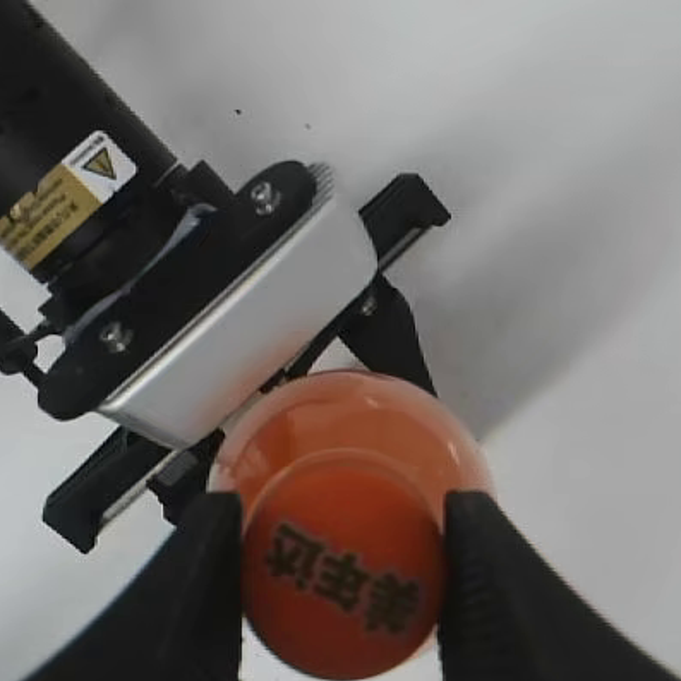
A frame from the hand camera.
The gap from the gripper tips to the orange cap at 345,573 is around 1.1cm.
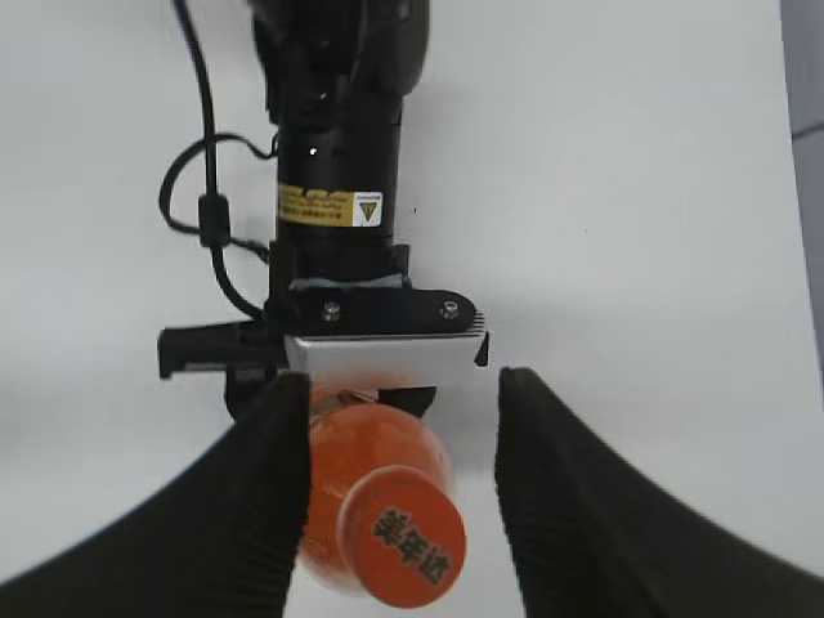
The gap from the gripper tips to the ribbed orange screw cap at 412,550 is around 4.4cm.
